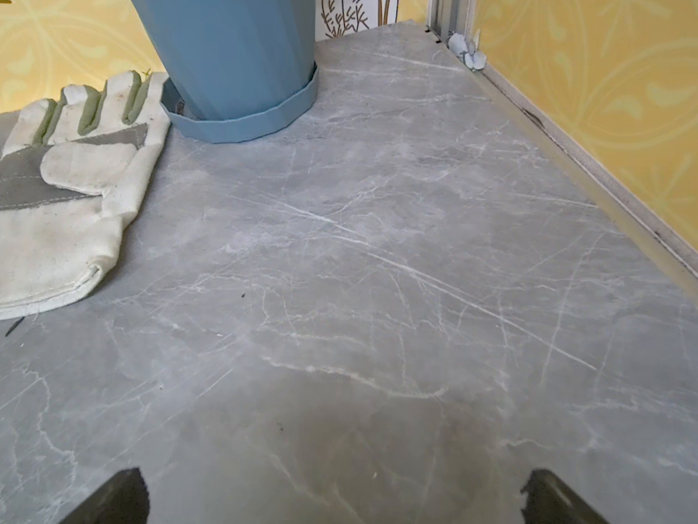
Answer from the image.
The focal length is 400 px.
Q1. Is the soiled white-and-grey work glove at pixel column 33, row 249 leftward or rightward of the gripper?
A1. Left.

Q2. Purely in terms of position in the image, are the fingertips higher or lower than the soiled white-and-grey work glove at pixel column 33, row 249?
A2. Lower.

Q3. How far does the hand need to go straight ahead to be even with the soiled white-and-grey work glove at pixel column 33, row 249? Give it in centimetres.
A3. ~16.5 cm.

